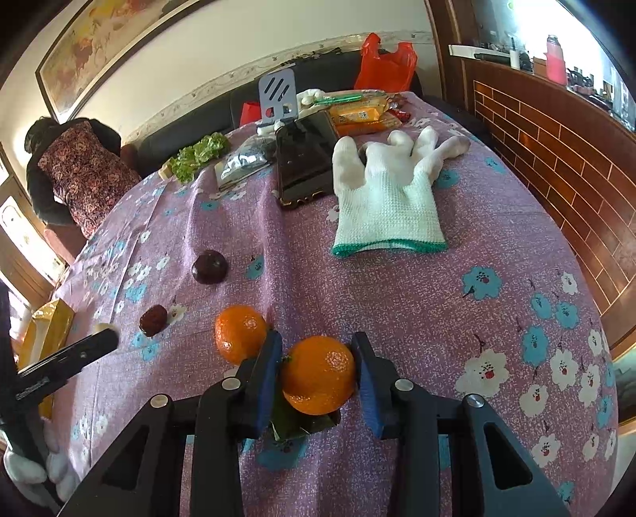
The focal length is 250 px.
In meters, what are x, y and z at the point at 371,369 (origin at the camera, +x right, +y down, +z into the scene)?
(0.022, 0.037, 0.088)

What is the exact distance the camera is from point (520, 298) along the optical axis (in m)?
0.097

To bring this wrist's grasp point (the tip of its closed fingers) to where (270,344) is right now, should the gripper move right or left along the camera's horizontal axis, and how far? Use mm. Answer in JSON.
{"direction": "left", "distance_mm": 21}

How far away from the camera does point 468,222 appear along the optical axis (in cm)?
13.7

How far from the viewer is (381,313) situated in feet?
0.440

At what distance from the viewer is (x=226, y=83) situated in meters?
1.137

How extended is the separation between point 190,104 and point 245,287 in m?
1.757

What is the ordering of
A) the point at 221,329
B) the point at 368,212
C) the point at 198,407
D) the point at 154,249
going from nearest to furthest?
the point at 198,407, the point at 221,329, the point at 368,212, the point at 154,249

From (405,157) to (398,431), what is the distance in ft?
0.608

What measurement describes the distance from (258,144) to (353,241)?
225 mm

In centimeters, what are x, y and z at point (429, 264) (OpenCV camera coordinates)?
(7.2, -0.6, 14.1)

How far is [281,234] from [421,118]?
0.266 metres

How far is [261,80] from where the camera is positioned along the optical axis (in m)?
0.253

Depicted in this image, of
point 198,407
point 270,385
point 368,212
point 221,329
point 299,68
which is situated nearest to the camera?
point 198,407

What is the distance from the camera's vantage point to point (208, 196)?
0.950 ft

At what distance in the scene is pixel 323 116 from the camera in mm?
267

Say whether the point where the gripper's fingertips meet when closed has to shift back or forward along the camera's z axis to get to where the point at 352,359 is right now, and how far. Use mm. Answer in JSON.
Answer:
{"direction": "back", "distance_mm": 27}

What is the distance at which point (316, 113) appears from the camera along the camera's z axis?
0.276 meters

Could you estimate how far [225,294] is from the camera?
0.180 meters

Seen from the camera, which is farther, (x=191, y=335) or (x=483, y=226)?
(x=191, y=335)

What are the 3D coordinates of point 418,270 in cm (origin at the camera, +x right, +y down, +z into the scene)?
(6.5, -0.3, 14.3)

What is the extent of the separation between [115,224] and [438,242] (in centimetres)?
65.3

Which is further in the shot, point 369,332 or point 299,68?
point 299,68

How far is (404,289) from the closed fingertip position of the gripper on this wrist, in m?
0.060

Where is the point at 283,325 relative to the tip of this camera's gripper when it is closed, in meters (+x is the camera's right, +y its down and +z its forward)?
(-0.019, -0.007, 0.009)

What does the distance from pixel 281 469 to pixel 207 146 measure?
19.76 inches

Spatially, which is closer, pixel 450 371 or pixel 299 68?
pixel 450 371
